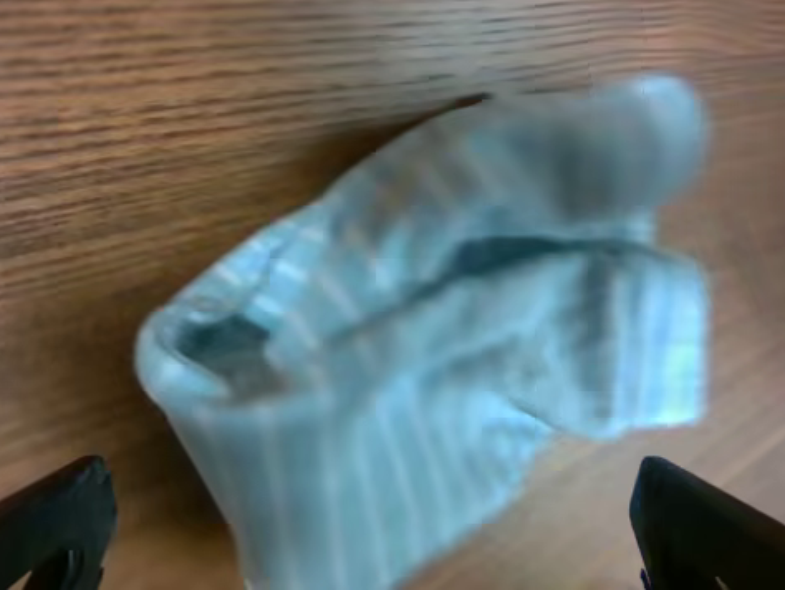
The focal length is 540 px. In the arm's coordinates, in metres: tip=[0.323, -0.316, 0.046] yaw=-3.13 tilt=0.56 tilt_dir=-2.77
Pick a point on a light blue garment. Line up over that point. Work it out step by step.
Light blue garment: at (454, 317)
Where the gripper would land: (314, 422)
Gap right in the image ~ 0.038 m
Gap up in the image ~ 0.018 m
Image right, in the arm's axes = (cos(yaw), sin(yaw)) = (cos(-3.13), sin(-3.13)) = (-1.000, -0.012)
Image up, in the arm's axes = (-sin(yaw), cos(yaw)) = (0.012, -1.000)
Move = gap right * image right + gap up * image up = 0.038 * (-1.000, -0.012) + 0.018 * (0.012, -1.000) = (-0.038, -0.018) m
New position = tip + move = (0.323, -0.316) + (-0.038, -0.018) = (0.285, -0.334) m
Length of the move = sqrt((-0.038)**2 + (-0.018)**2) = 0.042 m
Already lined up (within 0.02 m)? 0.042 >= 0.02, so no
